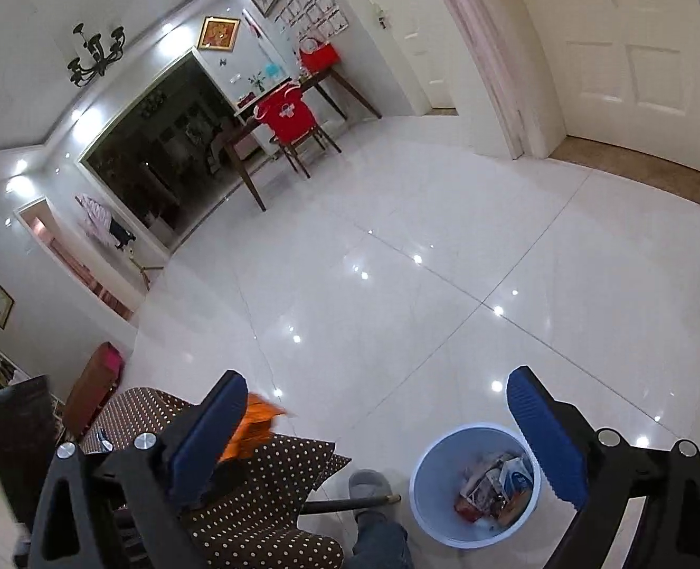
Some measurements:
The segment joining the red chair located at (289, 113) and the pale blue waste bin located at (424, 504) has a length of 9.0 feet.
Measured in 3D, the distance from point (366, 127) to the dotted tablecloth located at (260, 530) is 10.8 feet.
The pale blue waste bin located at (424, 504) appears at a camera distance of 1.7 feet.
